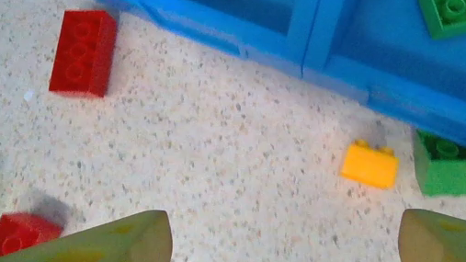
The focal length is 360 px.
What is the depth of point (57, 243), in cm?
7.2
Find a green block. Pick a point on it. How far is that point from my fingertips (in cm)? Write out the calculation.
Where the fingertips would meet: at (284, 228), depth ≈ 9.3 cm
Green block: at (448, 163), depth ≈ 21.4 cm
Ahead = object depth − fingertip depth = 21.4 − 9.3 = 12.1 cm
Right of the fingertips ≈ 9.9 cm
Down from the fingertips ≈ 0.6 cm
Distance = √(ahead² + right² + down²) = √(12.1² + 9.9² + 0.6²) = 15.6 cm
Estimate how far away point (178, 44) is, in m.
0.280
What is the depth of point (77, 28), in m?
0.266
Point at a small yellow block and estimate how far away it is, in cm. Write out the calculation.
Position in the image: (369, 165)
Opposite edges: (345, 157), (396, 173)
Size in the image = √((396 − 345)² + (173 − 157)²) = 53 px
Real size ≈ 3.2 cm
Distance = focal length × real size ÷ size in the image = 360 × 3.2 ÷ 53 = 21.7 cm
